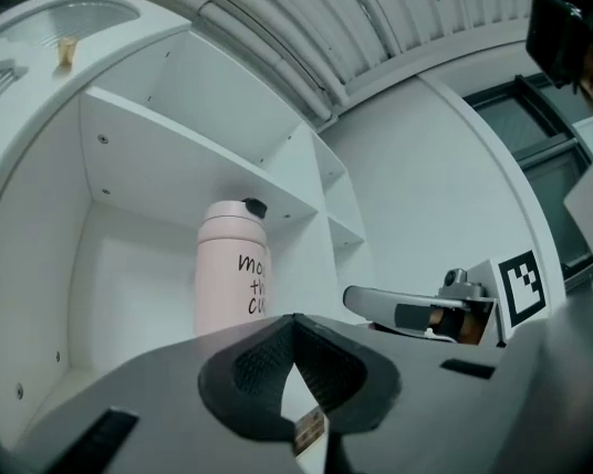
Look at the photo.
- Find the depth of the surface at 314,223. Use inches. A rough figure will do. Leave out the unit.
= 13
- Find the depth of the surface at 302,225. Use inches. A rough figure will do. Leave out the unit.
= 13
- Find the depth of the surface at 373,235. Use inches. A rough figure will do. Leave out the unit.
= 33
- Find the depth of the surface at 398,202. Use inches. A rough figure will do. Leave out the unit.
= 31
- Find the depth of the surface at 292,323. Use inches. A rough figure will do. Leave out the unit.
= 4
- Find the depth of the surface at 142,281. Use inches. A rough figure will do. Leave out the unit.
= 10
